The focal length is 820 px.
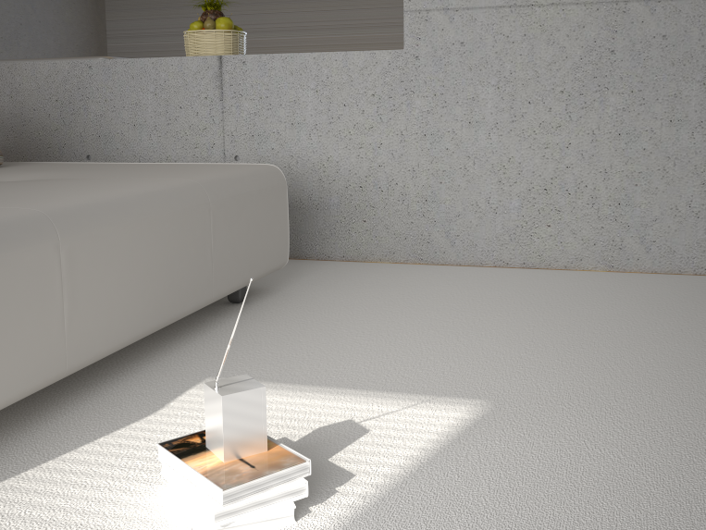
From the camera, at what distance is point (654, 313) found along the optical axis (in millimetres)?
2920

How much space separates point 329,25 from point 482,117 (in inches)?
185

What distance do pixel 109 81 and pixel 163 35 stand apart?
4.63 m

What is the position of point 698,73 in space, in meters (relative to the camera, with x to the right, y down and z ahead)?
(1.47, -0.81, 3.37)

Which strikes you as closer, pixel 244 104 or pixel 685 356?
pixel 685 356

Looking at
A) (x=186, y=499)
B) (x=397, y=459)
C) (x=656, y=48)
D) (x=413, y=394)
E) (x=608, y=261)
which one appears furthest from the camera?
(x=608, y=261)

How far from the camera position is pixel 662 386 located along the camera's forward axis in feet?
7.19

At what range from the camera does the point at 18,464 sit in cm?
183

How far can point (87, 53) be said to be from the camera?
846cm

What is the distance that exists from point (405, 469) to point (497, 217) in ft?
7.13

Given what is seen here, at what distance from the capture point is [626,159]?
353cm

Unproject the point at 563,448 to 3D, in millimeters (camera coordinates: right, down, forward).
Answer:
(463, 402, 1829)

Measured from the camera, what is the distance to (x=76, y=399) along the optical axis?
222 cm

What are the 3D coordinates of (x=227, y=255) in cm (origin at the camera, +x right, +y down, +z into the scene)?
(-44, -3, 287)

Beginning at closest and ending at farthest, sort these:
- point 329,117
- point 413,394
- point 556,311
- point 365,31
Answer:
point 413,394
point 556,311
point 329,117
point 365,31

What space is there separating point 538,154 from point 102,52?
642cm

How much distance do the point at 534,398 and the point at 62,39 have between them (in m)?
7.30

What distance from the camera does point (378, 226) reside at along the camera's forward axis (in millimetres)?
3933

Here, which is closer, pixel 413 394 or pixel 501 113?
pixel 413 394

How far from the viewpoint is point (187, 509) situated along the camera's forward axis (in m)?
1.55

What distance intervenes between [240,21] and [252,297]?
18.6 feet

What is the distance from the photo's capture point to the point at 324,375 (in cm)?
235

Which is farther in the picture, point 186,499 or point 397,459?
point 397,459
